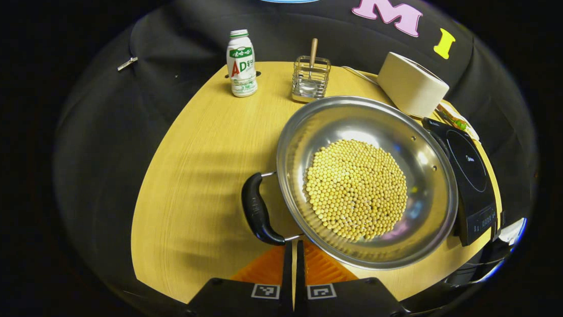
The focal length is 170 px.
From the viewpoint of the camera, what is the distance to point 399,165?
24.3cm

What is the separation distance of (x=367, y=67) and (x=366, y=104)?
1.909 feet

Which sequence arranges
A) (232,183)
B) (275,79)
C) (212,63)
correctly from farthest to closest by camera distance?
(212,63) > (275,79) > (232,183)

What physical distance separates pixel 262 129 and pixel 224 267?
0.867ft

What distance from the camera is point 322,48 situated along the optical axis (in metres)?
0.537

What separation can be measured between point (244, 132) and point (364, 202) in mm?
244

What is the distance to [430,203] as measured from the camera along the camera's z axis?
17.8cm

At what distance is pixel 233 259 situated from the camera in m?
0.165

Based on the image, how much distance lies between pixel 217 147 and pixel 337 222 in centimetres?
23.5

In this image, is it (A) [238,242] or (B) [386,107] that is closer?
(A) [238,242]

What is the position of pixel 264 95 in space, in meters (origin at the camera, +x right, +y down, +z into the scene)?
(-0.044, -0.175, 0.378)

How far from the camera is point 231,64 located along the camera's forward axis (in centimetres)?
28.7

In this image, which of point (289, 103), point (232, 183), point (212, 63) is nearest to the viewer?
point (232, 183)

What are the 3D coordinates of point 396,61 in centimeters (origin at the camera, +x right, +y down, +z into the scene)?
(32.5, -34.2, 31.1)

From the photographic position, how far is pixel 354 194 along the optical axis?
0.213m

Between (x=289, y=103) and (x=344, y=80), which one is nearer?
(x=289, y=103)

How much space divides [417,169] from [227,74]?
596 mm

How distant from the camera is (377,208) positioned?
199 millimetres

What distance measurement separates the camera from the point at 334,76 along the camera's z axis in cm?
47.4

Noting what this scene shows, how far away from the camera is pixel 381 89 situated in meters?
0.458

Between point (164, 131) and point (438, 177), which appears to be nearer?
point (438, 177)

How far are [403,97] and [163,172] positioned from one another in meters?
0.584

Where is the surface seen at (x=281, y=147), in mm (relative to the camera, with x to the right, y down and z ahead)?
(0, -14, 179)
